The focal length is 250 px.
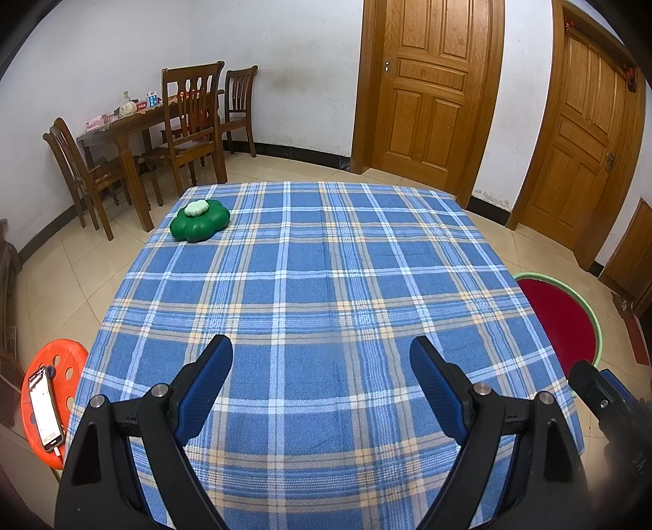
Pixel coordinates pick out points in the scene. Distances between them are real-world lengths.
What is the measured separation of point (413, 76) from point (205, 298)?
2038 millimetres

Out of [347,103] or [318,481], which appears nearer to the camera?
[318,481]

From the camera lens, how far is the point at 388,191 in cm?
46.8

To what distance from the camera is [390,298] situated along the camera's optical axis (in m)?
0.269

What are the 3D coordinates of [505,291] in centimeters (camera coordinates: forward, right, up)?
(27.8, 25.1, -3.0)

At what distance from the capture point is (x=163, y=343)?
0.210 metres

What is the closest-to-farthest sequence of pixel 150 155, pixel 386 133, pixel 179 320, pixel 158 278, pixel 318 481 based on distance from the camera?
pixel 318 481
pixel 179 320
pixel 158 278
pixel 150 155
pixel 386 133

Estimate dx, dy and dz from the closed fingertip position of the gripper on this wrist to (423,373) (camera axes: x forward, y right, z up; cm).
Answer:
(-3.7, 4.3, -0.9)

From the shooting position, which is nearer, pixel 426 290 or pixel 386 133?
pixel 426 290

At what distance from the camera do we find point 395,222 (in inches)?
15.11

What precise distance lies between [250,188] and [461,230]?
0.396 m

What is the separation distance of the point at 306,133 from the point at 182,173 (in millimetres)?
1174

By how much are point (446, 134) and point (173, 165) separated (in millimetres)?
1890

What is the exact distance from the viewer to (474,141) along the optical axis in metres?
1.331

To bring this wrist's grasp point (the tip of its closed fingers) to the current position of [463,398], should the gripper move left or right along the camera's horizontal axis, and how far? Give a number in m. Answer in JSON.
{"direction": "right", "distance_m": 0.046}

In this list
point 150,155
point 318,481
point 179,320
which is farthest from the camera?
point 150,155

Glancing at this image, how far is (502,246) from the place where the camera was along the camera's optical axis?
133.0 cm

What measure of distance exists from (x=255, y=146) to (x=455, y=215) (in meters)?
2.304

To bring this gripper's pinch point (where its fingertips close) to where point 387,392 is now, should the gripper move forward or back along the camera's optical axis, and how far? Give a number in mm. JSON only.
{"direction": "forward", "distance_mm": 60}

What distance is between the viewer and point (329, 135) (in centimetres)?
185.3

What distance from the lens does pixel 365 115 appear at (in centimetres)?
159.3

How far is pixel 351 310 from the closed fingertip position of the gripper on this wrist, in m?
0.129

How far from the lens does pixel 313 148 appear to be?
78.60 inches

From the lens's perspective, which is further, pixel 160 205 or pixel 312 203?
pixel 160 205

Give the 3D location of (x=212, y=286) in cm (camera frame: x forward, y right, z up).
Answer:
(27.1, -12.8, -1.9)

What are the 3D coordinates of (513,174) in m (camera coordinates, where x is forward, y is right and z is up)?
(1.286, 1.336, 0.669)

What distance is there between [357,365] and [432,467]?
0.115 meters
